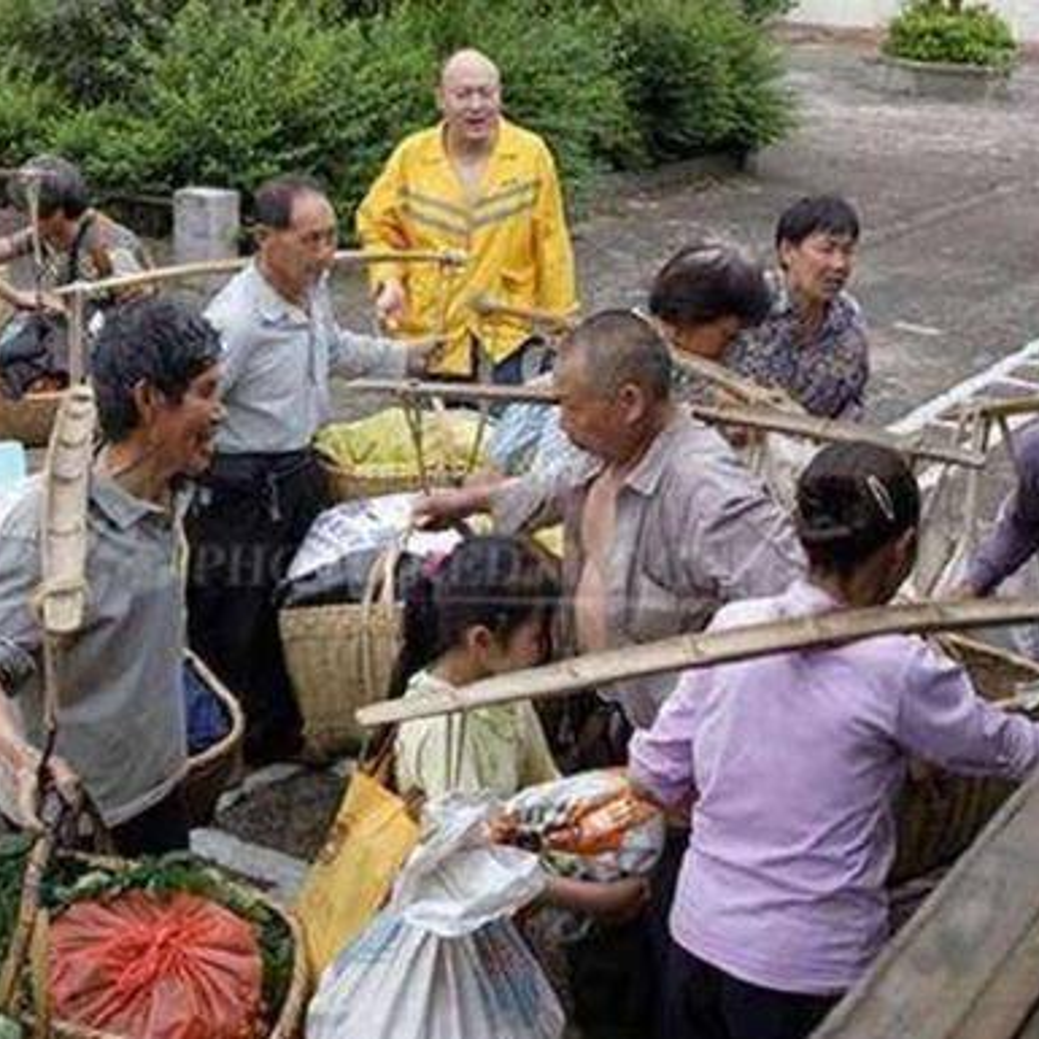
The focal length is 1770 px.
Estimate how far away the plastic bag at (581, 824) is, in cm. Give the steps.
Edge pixels: (497, 824), (664, 824)
Real size ≈ 30.0 cm
Size in pixels = 664 - 497 = 167 px
Distance = focal length * real size / size in pixels = 1770 * 30.0 / 167 = 318.0 cm
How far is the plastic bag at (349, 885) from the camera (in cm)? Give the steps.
Edge pixels: (393, 791), (310, 972)
Real size ≈ 35.6 cm
Size in pixels = sqrt((393 - 310)^2 + (972 - 791)^2) = 199 px
Distance = focal length * real size / size in pixels = 1770 * 35.6 / 199 = 316.6 cm
